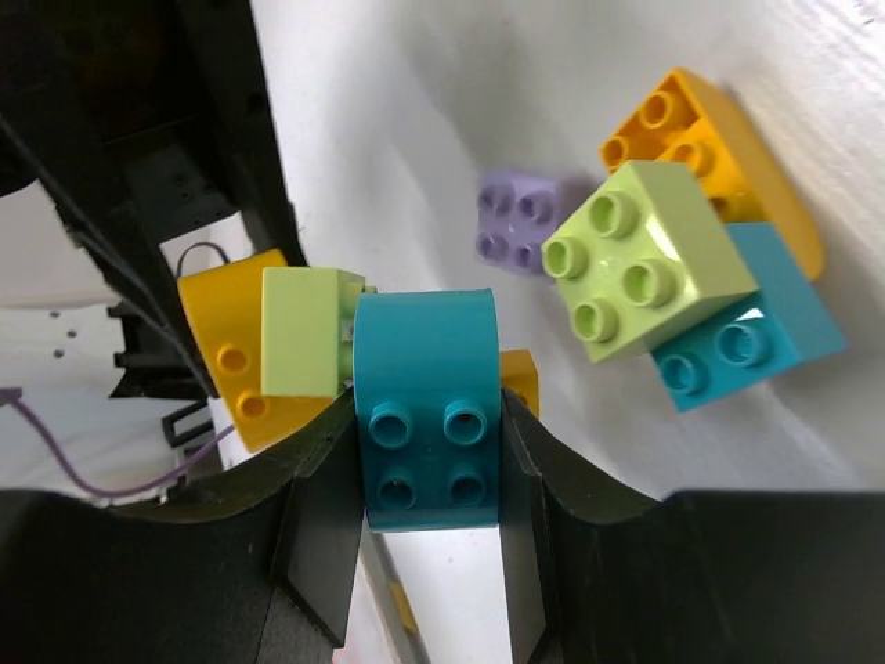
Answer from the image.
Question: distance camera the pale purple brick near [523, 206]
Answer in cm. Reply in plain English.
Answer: From where the picture was taken, the pale purple brick near [523, 206] is about 18.4 cm away.

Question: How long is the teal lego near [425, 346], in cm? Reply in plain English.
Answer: Taking its longest dimension, the teal lego near [425, 346] measures about 5.5 cm.

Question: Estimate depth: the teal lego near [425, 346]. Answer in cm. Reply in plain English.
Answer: From where the picture was taken, the teal lego near [425, 346] is about 11.7 cm away.

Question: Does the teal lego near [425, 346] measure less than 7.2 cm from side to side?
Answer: yep

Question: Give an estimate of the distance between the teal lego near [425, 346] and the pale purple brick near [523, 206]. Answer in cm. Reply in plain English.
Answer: A string stretched from the teal lego near [425, 346] to the pale purple brick near [523, 206] would measure 8.6 cm.

